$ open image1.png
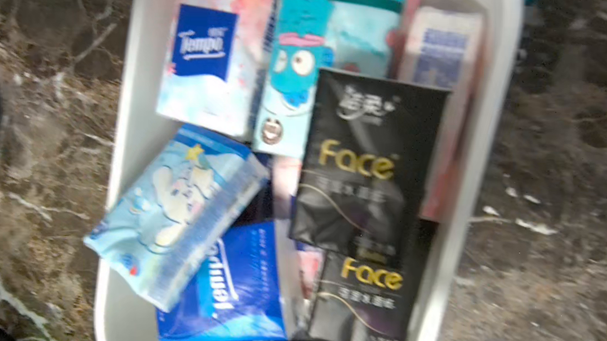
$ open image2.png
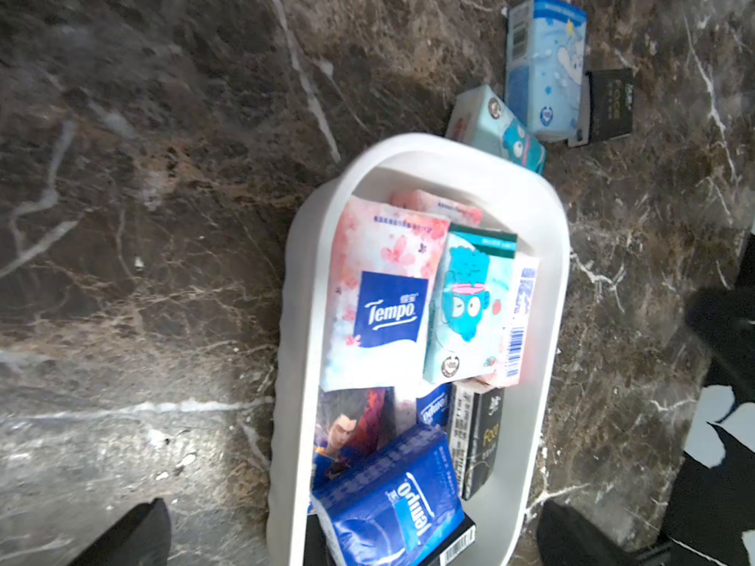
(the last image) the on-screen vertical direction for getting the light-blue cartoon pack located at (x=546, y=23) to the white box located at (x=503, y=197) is down
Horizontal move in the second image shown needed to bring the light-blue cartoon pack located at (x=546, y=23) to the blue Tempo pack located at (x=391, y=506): left.
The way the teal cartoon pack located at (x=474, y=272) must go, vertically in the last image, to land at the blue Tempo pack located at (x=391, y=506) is down.
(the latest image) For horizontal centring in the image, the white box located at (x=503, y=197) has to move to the left.
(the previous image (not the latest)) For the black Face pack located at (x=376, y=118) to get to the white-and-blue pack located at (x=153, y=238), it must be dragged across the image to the left.
